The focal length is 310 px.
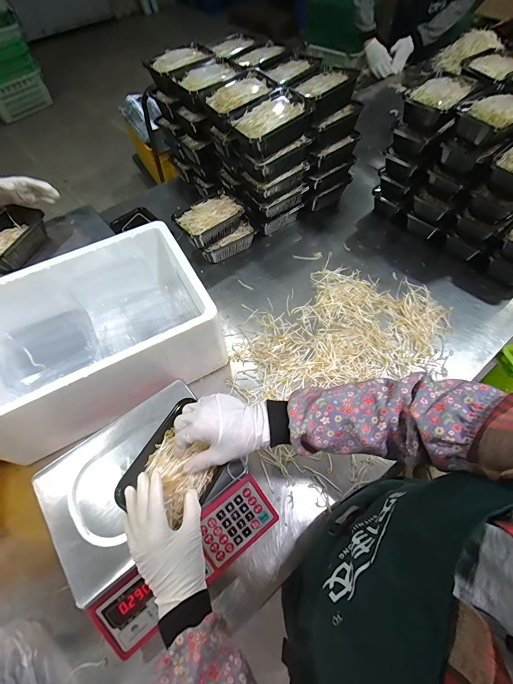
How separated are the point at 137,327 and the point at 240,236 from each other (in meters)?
0.382

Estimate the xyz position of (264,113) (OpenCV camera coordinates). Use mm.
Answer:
(17, -514, 701)

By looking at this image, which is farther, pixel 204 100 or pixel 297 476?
pixel 204 100

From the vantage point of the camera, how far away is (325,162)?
2.883ft

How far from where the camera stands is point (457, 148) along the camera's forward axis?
735mm

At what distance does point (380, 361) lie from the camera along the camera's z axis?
0.729 m

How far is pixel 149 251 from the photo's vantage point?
74.0 centimetres

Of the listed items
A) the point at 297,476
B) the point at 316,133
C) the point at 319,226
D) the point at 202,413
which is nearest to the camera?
the point at 202,413

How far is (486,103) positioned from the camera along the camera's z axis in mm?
704

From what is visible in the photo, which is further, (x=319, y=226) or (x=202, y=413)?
(x=319, y=226)

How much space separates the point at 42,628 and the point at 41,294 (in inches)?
24.25

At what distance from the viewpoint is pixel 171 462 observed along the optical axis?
0.464 m

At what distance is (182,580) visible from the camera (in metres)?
0.361

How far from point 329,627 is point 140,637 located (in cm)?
34.6

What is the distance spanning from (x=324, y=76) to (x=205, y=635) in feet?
3.607

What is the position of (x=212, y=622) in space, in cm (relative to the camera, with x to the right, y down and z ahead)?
(-4.8, 30.1, 33.6)

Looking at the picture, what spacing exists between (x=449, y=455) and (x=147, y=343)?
471 millimetres

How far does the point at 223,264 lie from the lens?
0.914m

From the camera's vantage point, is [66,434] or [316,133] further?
[316,133]

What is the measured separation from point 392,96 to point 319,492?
1.624 m

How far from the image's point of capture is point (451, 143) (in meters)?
0.739

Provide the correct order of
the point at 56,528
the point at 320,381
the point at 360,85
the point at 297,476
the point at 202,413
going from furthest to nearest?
1. the point at 360,85
2. the point at 320,381
3. the point at 297,476
4. the point at 56,528
5. the point at 202,413

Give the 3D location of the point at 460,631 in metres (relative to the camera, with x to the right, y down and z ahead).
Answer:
(0.138, 0.196, 0.211)
